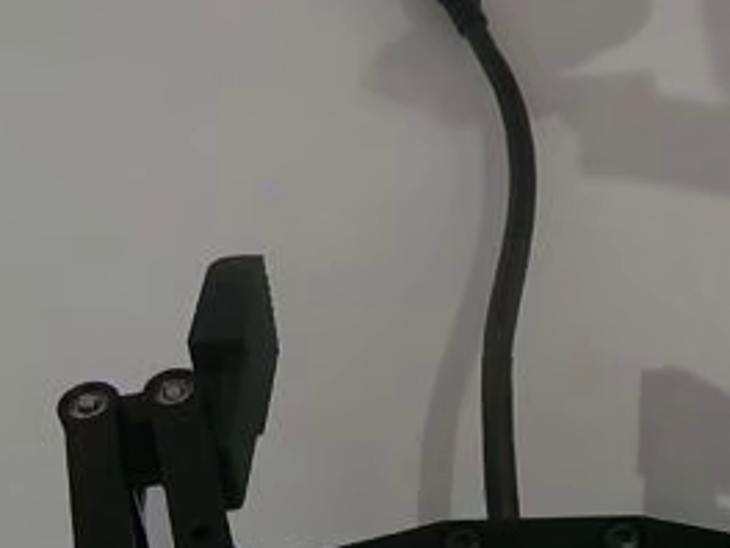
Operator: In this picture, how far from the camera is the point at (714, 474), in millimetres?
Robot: The distance from the camera to the point at (714, 474) is 174 millimetres.
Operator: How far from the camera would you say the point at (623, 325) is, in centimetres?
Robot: The point at (623, 325) sits 18.9 centimetres from the camera.
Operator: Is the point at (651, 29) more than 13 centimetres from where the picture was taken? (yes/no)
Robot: yes
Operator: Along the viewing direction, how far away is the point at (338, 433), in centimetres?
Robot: The range from the camera to the point at (338, 433) is 18.9 centimetres.
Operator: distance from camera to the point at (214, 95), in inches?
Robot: The point at (214, 95) appears at a camera distance of 9.0 inches.
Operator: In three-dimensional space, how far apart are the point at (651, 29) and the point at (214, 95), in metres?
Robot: Straight-line distance, the point at (651, 29) to the point at (214, 95): 0.091 metres.
